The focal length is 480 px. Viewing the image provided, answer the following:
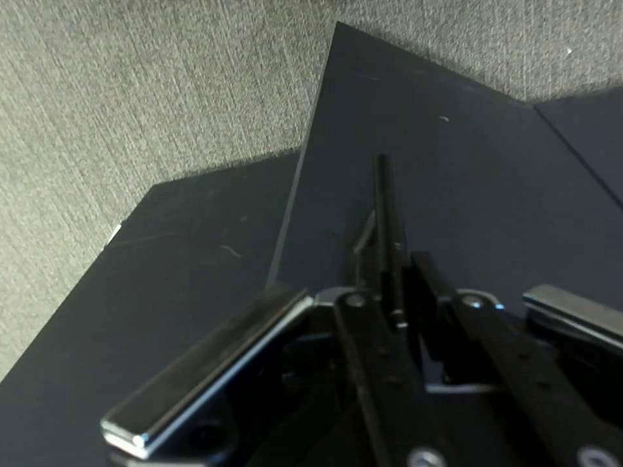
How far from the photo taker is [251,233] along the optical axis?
0.598 meters

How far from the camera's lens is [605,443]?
71 millimetres

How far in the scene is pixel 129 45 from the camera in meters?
0.821

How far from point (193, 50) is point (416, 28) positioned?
0.373m

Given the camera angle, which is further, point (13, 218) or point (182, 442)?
point (13, 218)

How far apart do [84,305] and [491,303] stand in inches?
22.20

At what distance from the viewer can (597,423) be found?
7.6 cm

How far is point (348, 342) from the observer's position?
0.105 m

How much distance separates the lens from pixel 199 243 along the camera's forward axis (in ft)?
2.037

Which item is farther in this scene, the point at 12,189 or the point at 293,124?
the point at 12,189

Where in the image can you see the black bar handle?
(385, 207)

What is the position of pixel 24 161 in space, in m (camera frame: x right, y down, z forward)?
(-0.577, -0.146, 0.967)

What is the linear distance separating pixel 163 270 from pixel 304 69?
1.391ft

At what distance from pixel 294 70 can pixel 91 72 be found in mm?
365

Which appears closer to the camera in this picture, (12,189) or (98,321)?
(98,321)

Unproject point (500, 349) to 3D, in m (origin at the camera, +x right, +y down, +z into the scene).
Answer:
(0.039, 0.024, 0.099)

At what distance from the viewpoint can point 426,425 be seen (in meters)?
0.075

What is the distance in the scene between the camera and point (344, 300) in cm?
12.5
